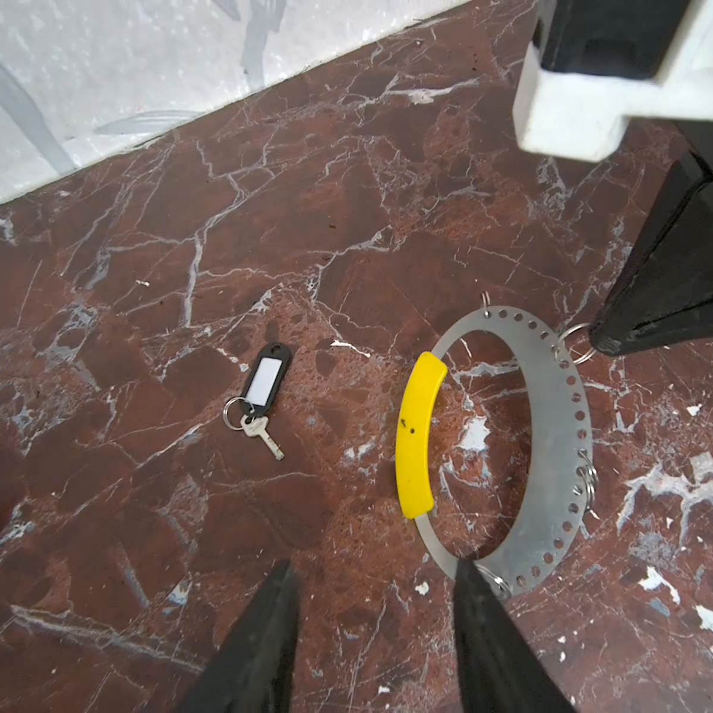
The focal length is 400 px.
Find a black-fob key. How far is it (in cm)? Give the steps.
Position in the image: (266, 375)
Opposite edges: (250, 416), (280, 343)
Size in pixels = sqrt((280 - 250)^2 + (416 - 343)^2) = 79 px
Actual size: about 4.8 cm
Depth = focal length * actual size / size in pixels = 400 * 4.8 / 79 = 24.3 cm
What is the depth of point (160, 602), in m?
0.20
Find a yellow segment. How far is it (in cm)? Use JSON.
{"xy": [417, 501], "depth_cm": 20.9}
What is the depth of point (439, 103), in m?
0.35
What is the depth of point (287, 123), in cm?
36.4
